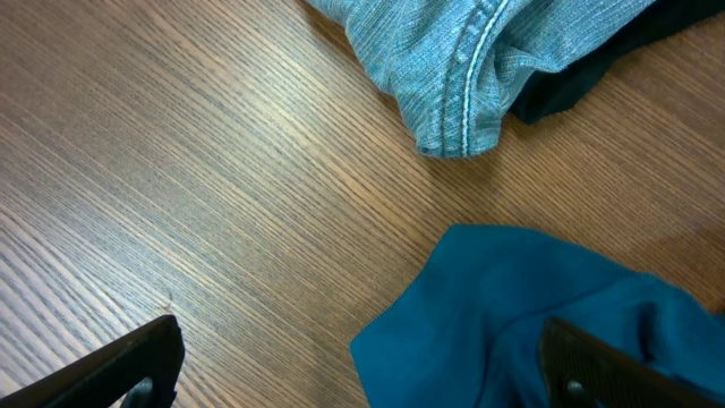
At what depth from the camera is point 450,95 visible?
0.392 ft

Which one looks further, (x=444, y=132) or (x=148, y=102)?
(x=148, y=102)

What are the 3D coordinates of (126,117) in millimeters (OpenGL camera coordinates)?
(-125, 46, -193)

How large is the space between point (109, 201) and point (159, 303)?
6.0cm

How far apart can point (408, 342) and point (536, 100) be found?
12.6 cm

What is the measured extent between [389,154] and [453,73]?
0.074 metres

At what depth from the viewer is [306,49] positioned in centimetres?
18.9

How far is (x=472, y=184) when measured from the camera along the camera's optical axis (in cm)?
18.7

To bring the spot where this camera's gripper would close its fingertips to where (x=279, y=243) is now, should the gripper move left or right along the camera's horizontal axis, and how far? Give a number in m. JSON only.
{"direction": "left", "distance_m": 0.043}

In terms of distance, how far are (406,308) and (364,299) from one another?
2.3cm

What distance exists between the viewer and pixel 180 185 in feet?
0.631

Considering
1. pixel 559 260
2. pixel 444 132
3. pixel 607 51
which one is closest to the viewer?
pixel 444 132

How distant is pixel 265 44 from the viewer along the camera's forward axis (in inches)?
7.46

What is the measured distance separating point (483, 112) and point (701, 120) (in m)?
0.146

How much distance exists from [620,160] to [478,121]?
10.9 cm

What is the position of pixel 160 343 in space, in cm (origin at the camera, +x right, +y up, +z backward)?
(-4.7, -3.2, -8.5)

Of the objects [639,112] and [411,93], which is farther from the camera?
[639,112]

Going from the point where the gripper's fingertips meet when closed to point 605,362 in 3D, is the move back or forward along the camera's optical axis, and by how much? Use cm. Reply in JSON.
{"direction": "back", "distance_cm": 2.5}

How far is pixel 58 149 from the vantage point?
19.4 centimetres

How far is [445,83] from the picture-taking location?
0.391ft

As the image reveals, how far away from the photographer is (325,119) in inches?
7.45

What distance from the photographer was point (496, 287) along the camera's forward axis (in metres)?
0.181

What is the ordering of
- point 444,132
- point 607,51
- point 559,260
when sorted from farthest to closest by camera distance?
point 559,260 > point 607,51 > point 444,132

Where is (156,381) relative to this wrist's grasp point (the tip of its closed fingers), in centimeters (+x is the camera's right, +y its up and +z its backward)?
(-4.7, -0.7, 1.1)

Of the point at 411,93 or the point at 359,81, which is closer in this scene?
the point at 411,93

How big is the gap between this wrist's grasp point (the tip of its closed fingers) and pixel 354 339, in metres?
0.092

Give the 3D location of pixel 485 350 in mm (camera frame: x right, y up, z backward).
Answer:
(60, -72, -180)
